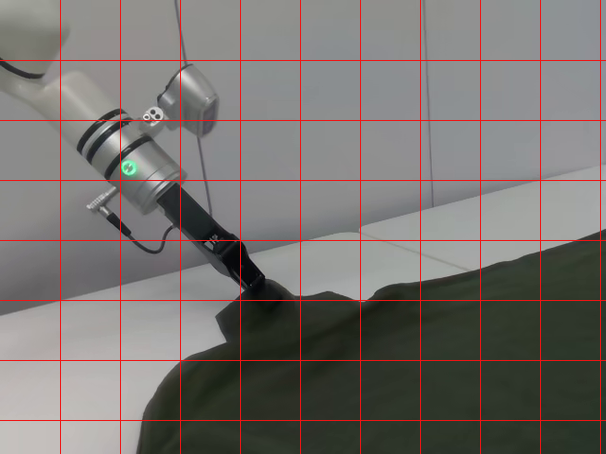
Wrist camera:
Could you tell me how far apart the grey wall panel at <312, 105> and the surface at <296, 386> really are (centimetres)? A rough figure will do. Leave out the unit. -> 55
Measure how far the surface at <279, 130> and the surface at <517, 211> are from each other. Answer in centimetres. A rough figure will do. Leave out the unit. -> 39
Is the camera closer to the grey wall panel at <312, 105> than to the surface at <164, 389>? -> no
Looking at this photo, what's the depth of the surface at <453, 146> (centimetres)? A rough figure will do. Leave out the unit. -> 101
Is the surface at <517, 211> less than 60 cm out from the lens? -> no
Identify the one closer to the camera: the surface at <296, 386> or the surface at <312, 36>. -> surface at <296, 386>
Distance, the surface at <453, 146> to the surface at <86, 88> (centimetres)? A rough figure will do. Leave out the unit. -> 65
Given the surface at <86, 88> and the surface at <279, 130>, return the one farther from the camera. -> surface at <279, 130>
